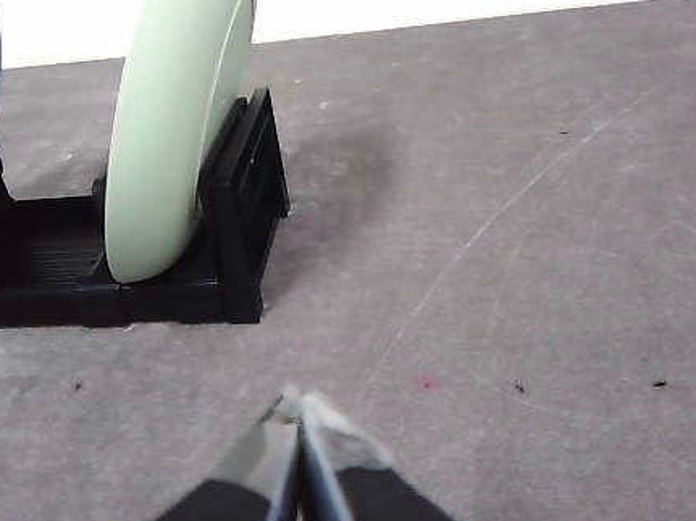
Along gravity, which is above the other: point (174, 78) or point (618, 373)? Point (174, 78) is higher.
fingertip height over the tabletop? I'd estimate 12.1 centimeters.
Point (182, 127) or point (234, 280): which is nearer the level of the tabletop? Point (234, 280) is lower.
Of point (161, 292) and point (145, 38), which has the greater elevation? Point (145, 38) is higher.
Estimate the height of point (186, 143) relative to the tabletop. Its height is 10.3 centimeters.
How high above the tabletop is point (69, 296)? It's 1.7 centimeters up.
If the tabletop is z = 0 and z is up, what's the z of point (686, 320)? Its height is 0.0 centimeters.
